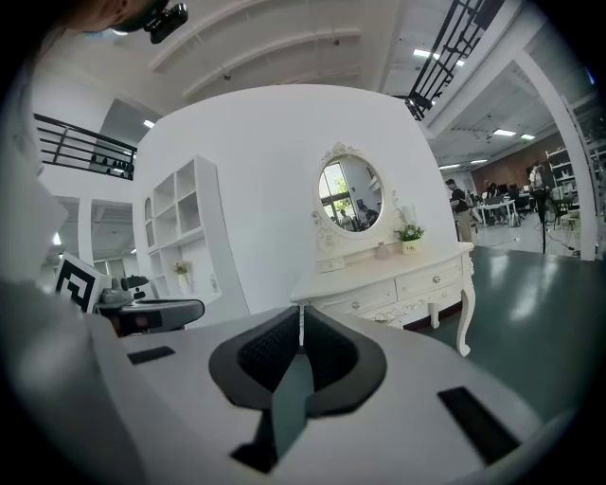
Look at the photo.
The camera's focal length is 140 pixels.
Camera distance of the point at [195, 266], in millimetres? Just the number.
1209

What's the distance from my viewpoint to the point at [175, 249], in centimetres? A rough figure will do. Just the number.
118

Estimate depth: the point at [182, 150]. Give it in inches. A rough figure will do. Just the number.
48

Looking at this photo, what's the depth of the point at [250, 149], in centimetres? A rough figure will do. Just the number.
107

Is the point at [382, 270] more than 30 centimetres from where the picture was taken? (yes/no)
yes

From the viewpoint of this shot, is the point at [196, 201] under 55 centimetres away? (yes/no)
no

